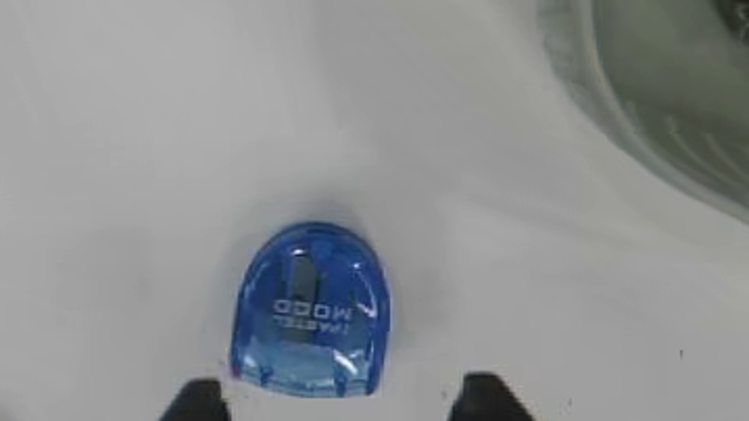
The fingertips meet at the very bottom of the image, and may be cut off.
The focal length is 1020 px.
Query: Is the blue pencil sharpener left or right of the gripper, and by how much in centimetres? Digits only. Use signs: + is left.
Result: 0.3
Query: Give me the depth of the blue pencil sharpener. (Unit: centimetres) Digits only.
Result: 23.7
